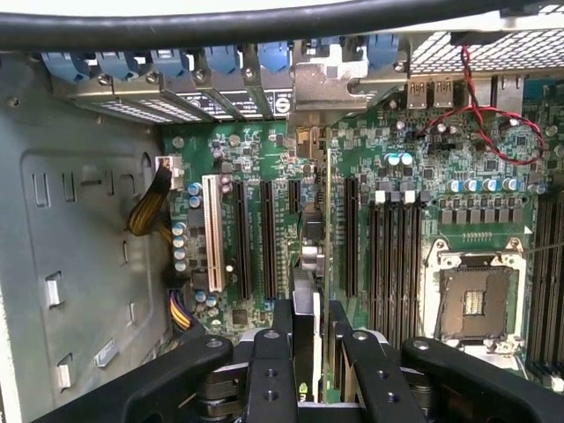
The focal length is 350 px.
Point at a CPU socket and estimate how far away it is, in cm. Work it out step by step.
Location: (471, 299)
Edges: (421, 290), (524, 290)
Size in the image = 524 - 421 = 103 px
Actual size ≈ 7.9 cm
Distance = focal length * actual size / size in the image = 350 * 7.9 / 103 = 26.8 cm
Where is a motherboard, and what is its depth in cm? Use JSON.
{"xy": [424, 167], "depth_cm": 25.3}
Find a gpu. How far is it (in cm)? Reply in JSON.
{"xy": [312, 261], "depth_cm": 14.9}
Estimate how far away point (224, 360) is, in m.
0.098
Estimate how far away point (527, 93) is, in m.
0.238
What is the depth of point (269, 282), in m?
0.261
